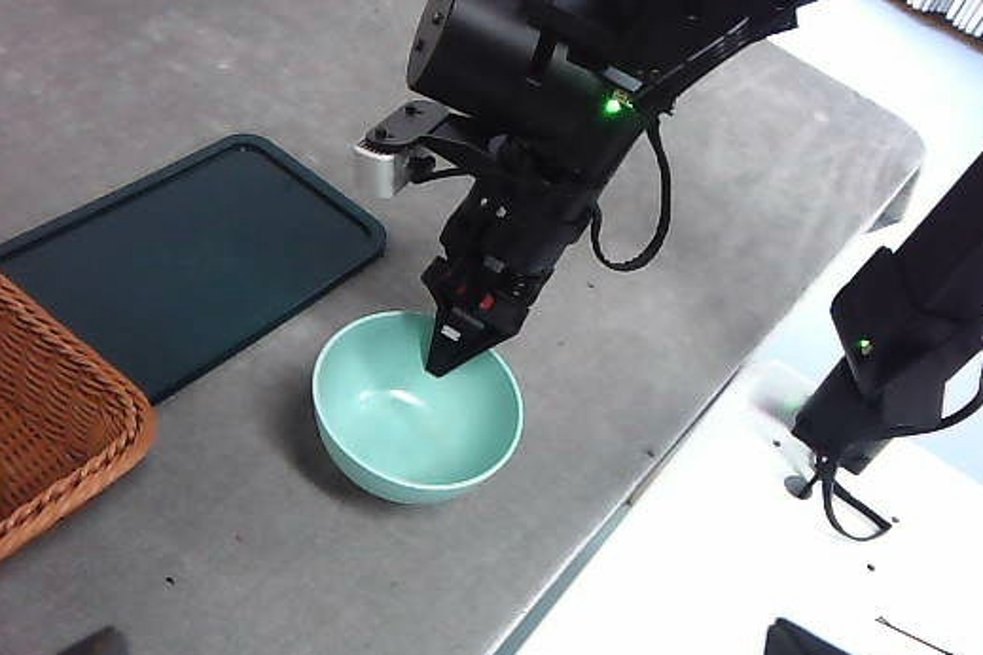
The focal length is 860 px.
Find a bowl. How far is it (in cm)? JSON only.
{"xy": [411, 434], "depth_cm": 54.8}
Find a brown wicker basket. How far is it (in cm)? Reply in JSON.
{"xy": [67, 424], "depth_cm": 48.1}
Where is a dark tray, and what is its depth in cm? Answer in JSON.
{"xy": [180, 267], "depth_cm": 59.8}
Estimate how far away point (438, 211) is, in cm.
69.7
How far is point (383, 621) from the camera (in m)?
0.478
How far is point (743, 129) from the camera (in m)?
0.867
